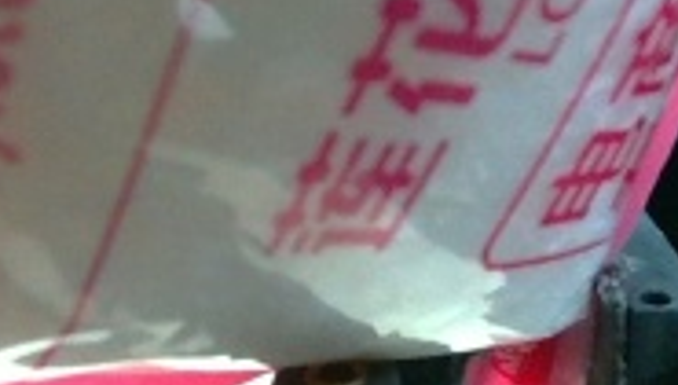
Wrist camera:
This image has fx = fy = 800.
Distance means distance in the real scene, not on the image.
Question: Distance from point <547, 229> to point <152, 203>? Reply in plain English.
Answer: approx 0.032 metres

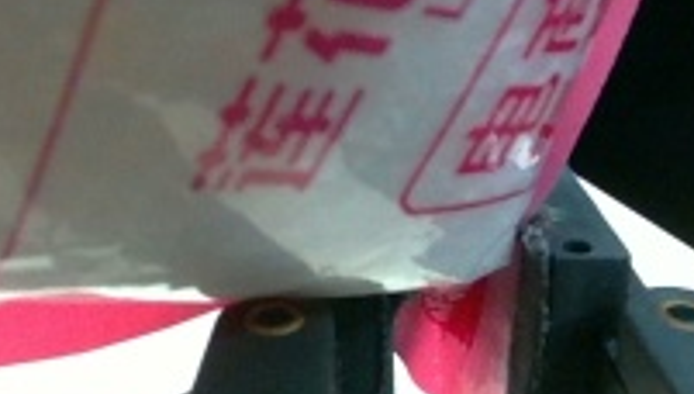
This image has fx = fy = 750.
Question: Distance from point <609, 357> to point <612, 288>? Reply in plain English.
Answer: approx 0.007 metres

